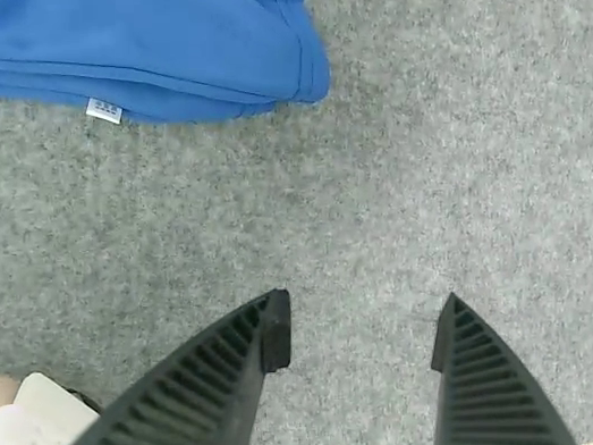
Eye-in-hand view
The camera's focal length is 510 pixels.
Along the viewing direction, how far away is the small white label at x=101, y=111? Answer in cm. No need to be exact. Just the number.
25
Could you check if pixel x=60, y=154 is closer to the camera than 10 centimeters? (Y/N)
N
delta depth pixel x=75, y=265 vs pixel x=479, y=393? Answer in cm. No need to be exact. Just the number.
15
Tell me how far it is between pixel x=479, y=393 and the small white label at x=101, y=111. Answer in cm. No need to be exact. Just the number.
22
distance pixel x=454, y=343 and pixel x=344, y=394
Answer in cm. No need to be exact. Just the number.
19
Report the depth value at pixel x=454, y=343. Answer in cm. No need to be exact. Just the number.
11
